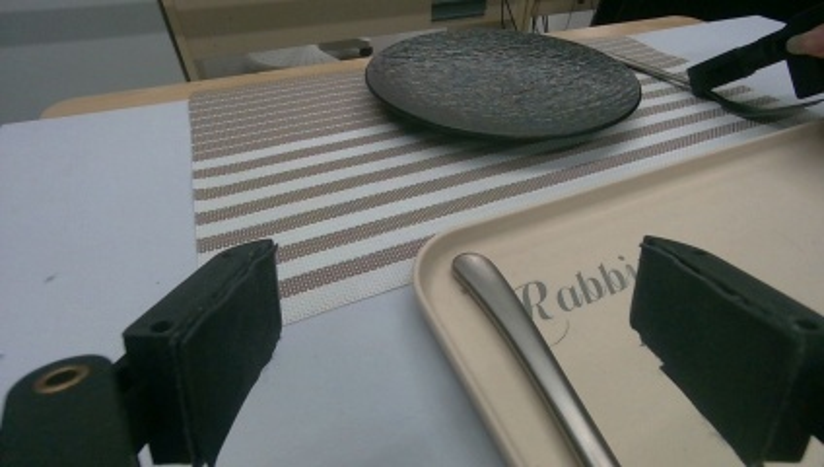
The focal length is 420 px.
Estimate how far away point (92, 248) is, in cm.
21.0
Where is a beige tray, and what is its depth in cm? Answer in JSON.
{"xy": [739, 205], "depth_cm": 23.6}
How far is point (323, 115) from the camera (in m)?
0.320
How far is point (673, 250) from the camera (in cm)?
8.8
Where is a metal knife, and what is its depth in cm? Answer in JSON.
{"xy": [529, 351], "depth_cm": 15.9}
